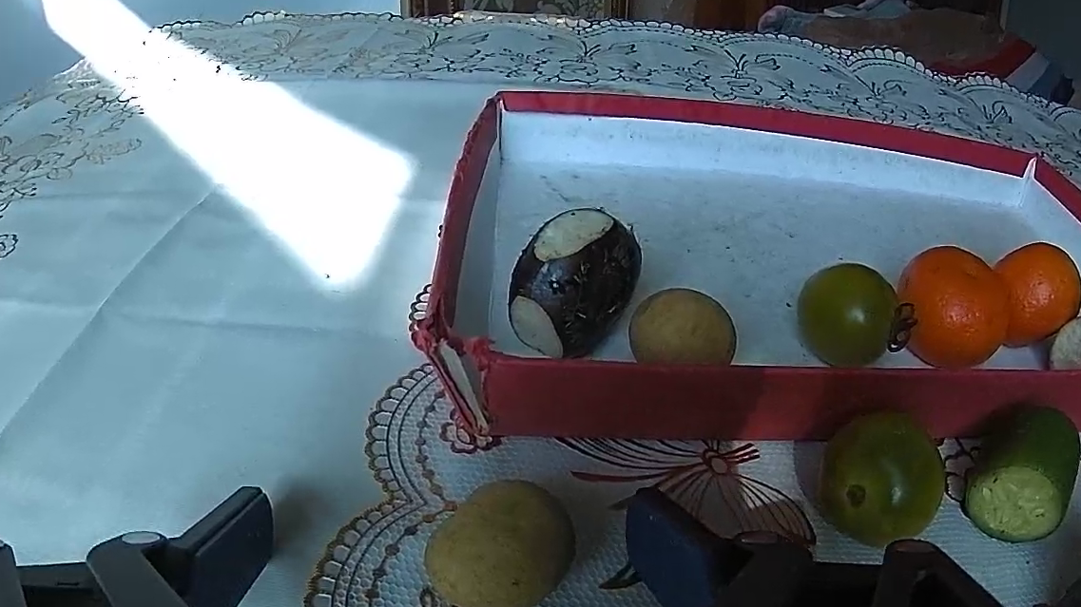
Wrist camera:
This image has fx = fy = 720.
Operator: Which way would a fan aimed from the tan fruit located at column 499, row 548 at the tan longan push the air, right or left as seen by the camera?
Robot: right
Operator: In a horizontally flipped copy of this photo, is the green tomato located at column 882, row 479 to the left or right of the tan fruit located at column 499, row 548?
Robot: left
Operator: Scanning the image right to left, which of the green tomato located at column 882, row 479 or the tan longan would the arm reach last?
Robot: the tan longan
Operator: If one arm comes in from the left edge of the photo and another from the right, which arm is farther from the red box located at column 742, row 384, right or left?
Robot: left
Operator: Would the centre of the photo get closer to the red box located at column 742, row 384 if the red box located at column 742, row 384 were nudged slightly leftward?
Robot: yes
